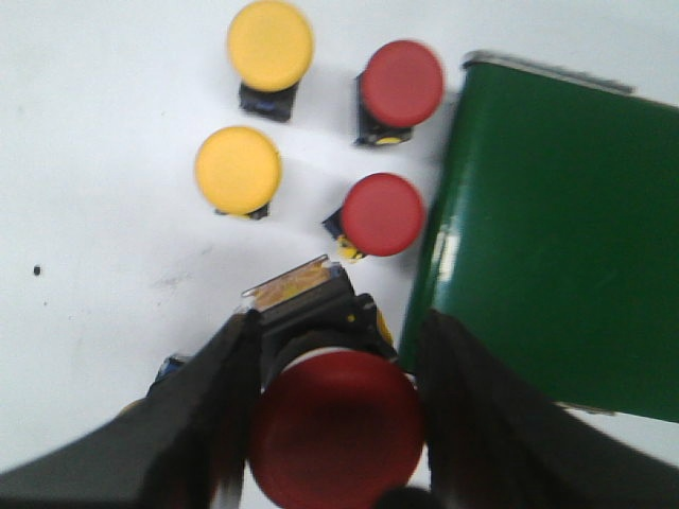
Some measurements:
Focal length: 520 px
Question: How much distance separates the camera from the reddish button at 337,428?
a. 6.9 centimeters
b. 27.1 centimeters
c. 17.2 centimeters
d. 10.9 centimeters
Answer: d

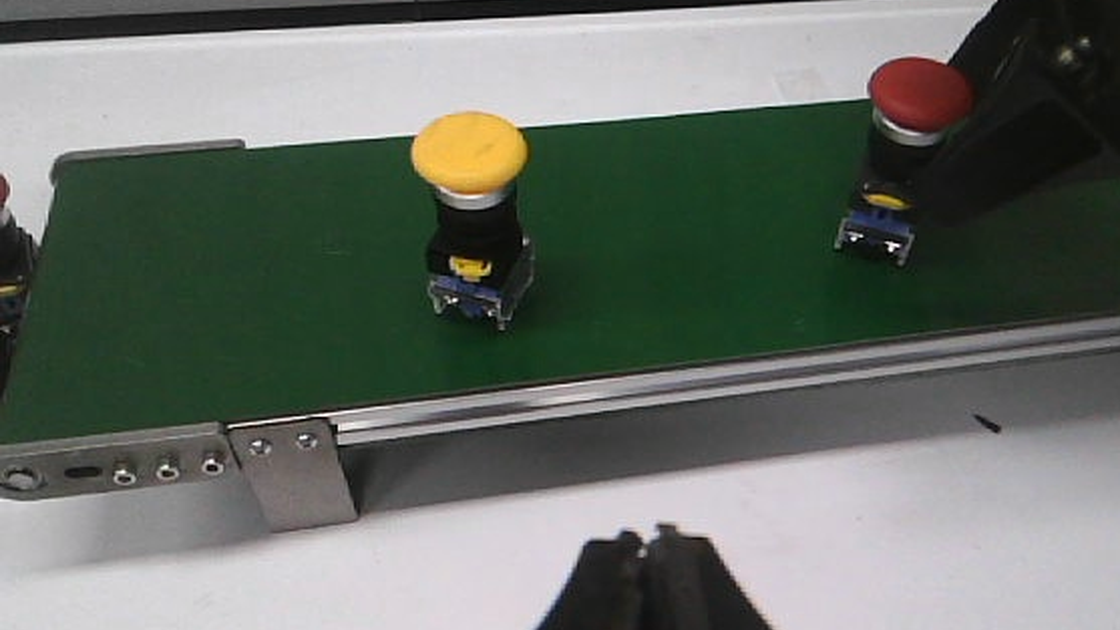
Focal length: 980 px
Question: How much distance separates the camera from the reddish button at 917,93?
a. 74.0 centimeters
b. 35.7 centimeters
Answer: b

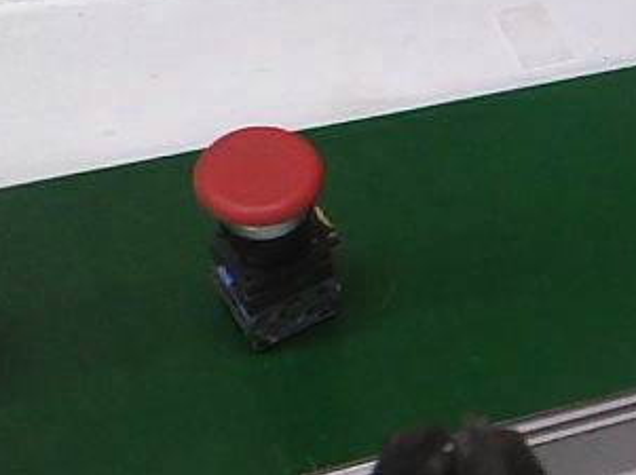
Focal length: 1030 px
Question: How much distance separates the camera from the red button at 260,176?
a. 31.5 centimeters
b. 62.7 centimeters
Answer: a

